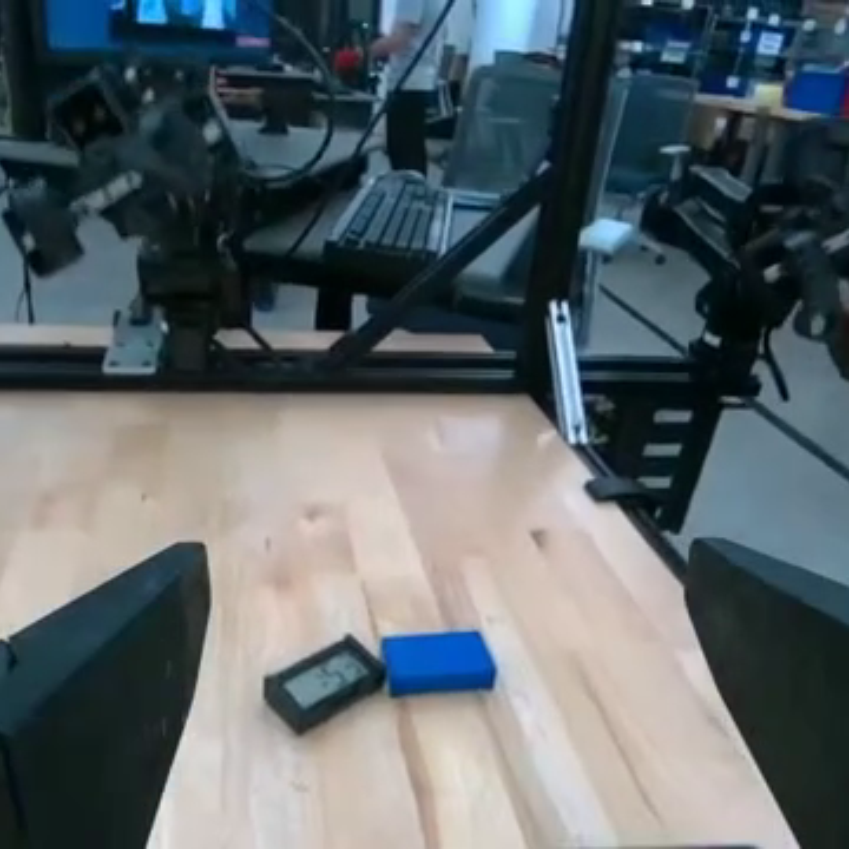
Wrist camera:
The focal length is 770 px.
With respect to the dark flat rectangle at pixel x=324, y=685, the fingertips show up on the right side of the frame.
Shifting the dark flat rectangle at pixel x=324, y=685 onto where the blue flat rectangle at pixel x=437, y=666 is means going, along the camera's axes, 0.06 metres right, 0.01 metres up and 0.02 metres forward.
